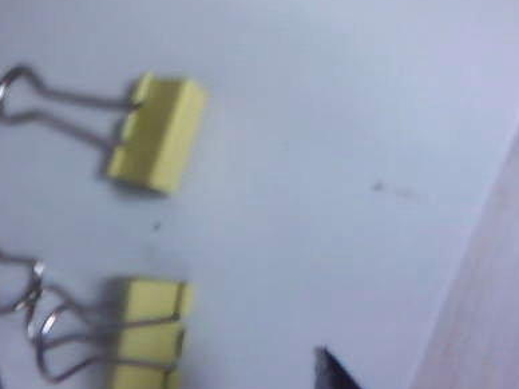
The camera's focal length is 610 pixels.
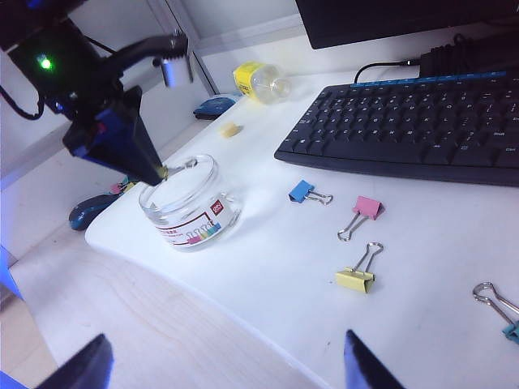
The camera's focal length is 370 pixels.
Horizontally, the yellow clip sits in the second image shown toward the right.
